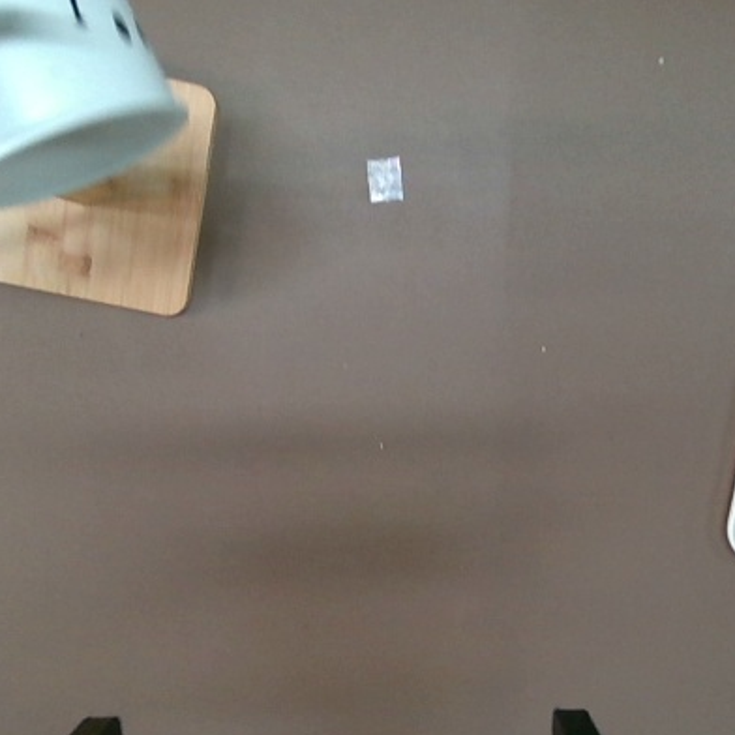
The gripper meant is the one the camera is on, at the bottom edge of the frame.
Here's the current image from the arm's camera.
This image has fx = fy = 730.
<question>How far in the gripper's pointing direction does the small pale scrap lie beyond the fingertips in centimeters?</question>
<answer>38.1 centimetres</answer>
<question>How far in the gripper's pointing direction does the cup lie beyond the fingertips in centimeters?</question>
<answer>9.3 centimetres</answer>
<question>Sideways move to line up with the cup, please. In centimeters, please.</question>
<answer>9.8 centimetres to the left</answer>
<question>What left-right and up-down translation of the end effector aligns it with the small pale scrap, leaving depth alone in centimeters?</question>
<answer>0.7 centimetres to the right / 23.3 centimetres up</answer>
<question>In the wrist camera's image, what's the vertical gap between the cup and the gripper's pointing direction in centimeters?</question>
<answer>18.0 centimetres up</answer>
